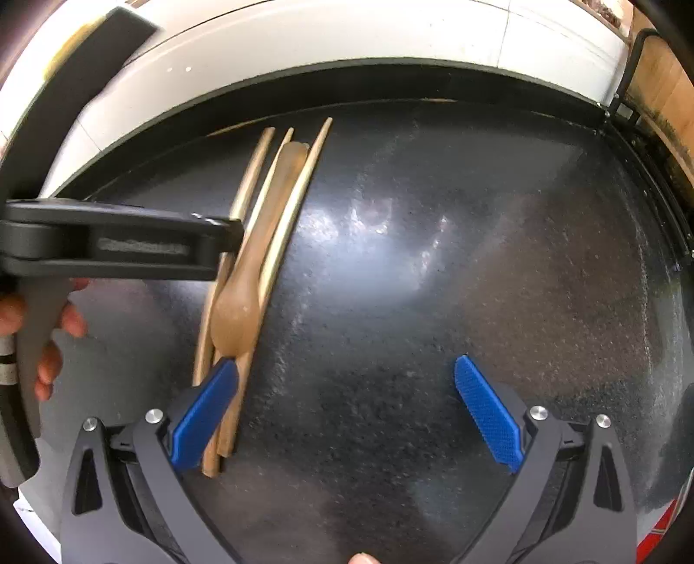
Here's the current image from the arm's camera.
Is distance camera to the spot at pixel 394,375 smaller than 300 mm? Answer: yep
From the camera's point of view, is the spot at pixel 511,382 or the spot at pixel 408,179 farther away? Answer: the spot at pixel 408,179
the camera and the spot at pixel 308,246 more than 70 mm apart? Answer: yep
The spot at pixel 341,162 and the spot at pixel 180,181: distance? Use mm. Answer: about 148 mm
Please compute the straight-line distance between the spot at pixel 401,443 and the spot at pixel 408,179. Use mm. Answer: about 163 mm
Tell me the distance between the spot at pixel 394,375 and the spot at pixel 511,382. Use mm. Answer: about 65 mm
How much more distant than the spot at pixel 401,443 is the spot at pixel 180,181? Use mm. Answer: about 82 mm
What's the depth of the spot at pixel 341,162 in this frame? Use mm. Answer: about 183 mm
